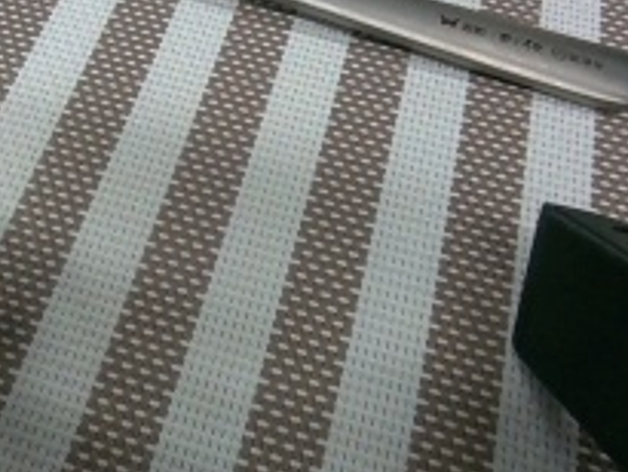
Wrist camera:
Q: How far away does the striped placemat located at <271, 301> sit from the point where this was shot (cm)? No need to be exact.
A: Depth: 10 centimeters.
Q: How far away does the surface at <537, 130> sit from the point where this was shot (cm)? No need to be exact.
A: Depth: 13 centimeters.
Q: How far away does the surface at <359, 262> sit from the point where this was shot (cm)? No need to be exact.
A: Depth: 11 centimeters.
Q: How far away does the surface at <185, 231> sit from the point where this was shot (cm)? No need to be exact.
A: Depth: 11 centimeters.
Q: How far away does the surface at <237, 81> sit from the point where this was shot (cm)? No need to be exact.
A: Depth: 12 centimeters.
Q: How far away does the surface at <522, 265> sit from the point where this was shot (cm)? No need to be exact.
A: Depth: 11 centimeters.
